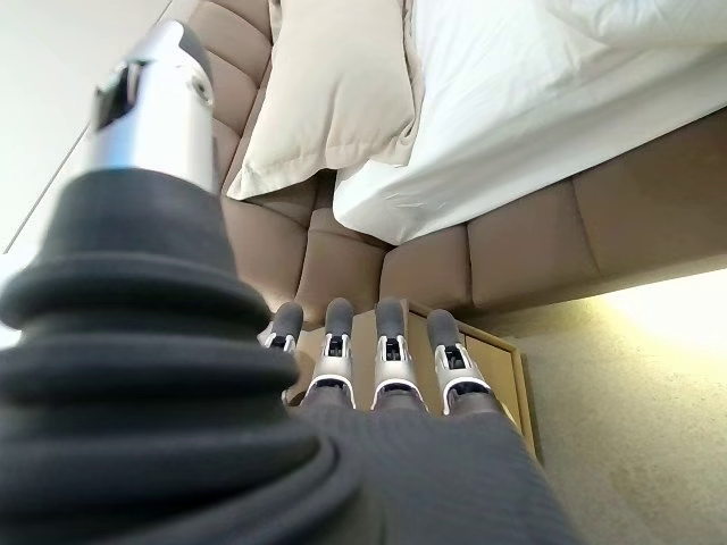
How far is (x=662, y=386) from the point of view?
53.7 cm

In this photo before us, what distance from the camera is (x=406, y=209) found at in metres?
0.70

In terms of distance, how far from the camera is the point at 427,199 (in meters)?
0.67

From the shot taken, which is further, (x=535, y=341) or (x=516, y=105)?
(x=535, y=341)

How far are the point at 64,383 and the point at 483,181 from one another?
2.093 ft

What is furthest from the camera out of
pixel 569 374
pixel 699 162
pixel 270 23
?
pixel 270 23

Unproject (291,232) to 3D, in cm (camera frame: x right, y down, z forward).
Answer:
(-10.8, -3.9, 78.2)

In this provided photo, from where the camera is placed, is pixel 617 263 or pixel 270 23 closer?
pixel 617 263

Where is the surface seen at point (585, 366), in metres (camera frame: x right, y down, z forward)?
(0.417, 0.199, 0.614)

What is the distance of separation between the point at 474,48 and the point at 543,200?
0.905 ft

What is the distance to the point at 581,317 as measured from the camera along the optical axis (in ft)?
2.13

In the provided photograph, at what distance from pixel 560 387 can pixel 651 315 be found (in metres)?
0.18

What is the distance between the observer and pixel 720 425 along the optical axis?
47.8 centimetres

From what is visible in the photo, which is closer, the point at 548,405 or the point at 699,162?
the point at 699,162

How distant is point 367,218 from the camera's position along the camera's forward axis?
747mm

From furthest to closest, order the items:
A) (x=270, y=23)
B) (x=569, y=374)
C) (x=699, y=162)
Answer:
(x=270, y=23) → (x=569, y=374) → (x=699, y=162)

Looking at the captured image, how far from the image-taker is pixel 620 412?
559mm

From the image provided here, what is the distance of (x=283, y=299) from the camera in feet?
2.40

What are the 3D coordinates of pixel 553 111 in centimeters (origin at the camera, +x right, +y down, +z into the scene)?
(28.6, -18.4, 48.6)

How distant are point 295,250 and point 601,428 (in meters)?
0.61

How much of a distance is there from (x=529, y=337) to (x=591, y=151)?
14.06 inches

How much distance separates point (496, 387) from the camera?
584 mm

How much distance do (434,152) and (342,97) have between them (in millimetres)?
224
